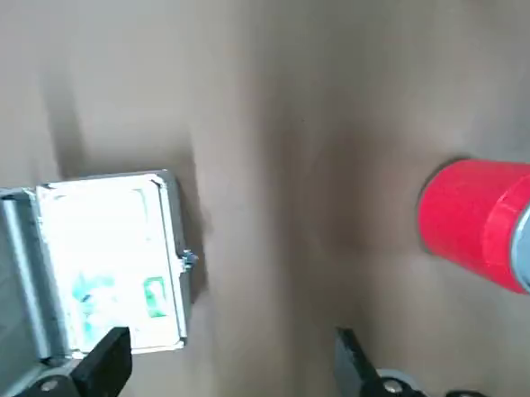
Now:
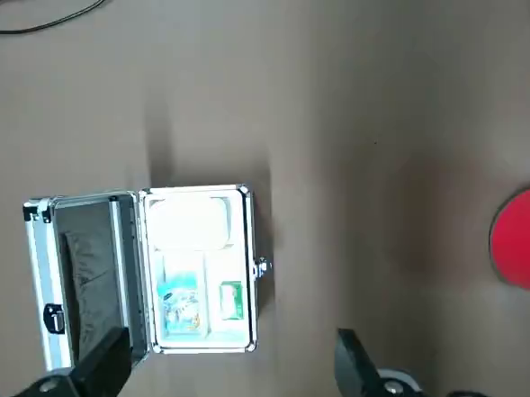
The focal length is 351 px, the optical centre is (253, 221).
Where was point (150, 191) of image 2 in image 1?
[51, 186]
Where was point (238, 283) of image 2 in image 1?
[162, 278]
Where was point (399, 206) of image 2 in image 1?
[329, 185]
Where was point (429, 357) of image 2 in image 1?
[364, 331]
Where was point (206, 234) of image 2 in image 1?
[121, 229]
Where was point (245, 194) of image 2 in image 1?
[160, 185]
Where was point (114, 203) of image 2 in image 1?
[9, 202]
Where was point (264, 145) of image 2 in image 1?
[184, 126]
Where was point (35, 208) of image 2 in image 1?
out of view
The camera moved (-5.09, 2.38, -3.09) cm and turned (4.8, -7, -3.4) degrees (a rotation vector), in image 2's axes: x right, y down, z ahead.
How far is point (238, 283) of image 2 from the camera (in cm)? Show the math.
Same point in image 1: (162, 278)
Lens distortion: small
Corrected for the turn = (162, 278) rotated by (-4.8, 7, 3.4) degrees = (201, 303)
Shift in x = 201 − 238 = -37 px
Pixels from centre = 201 − 253 = -52 px
Depth = (focal length × move right − pixels from centre × move ahead) / shift = (351 × (-5.09) − (-52) × (-3.09)) / (-37) = (-1786.59 − 160.68) / (-37) = -1947.27 / (-37) = 52.6 cm
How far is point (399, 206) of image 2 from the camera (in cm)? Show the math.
Same point in image 1: (329, 185)
Lens distortion: small
Corrected for the turn = (329, 185) rotated by (-4.8, 7, 3.4) degrees = (376, 220)
Shift in x = 376 − 399 = -23 px
Pixels from centre = 376 − 253 = 123 px
Depth = (focal length × move right − pixels from centre × move ahead) / shift = (351 × (-5.09) − 123 × (-3.09)) / (-23) = (-1786.59 − (-380.07)) / (-23) = -1406.52 / (-23) = 61.2 cm
